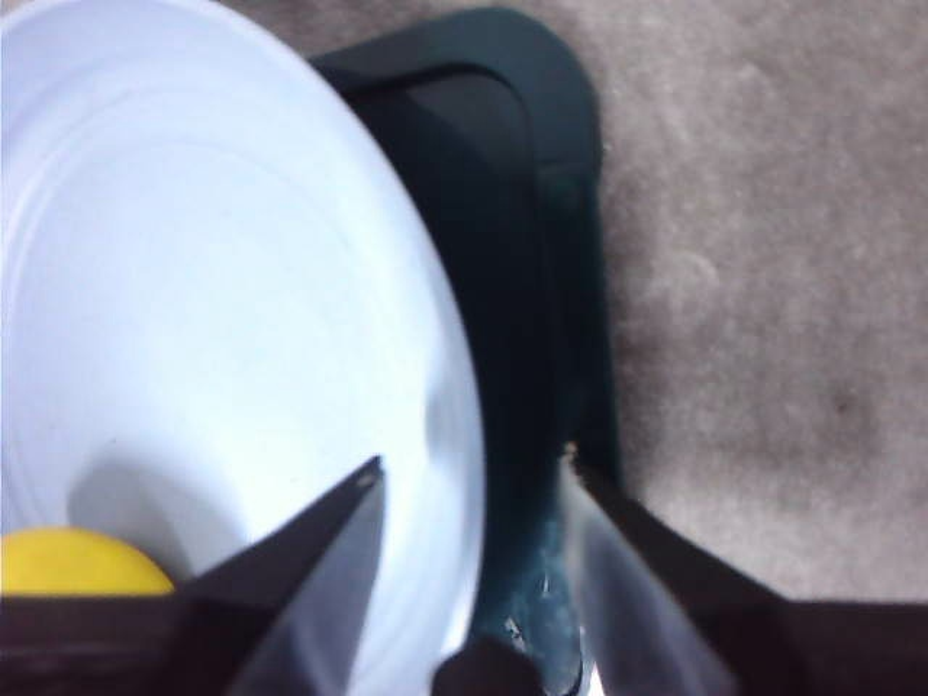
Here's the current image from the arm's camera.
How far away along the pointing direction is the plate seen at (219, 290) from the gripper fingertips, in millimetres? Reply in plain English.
For the fingertips to be even with the plate seen at (219, 290), the arm must advance 56 millimeters.
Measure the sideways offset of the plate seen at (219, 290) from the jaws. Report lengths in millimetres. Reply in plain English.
Measured left/right from the fingertips, the plate seen at (219, 290) sits 66 millimeters left.
